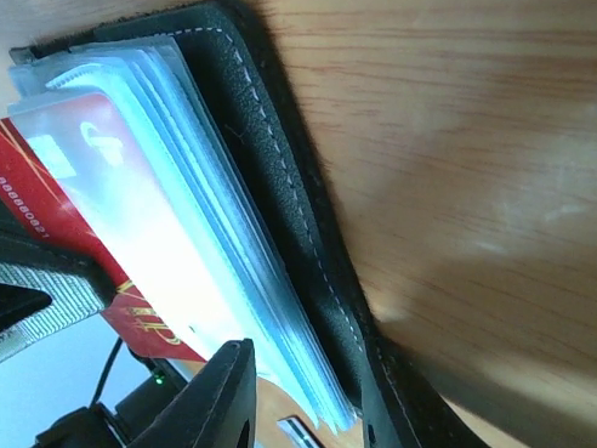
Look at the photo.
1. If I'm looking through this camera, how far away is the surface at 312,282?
3.5 in
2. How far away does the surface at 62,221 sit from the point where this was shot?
4.8 in
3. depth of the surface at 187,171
3.1 in
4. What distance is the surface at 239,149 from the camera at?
3.1 in
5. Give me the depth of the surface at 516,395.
2.8 in
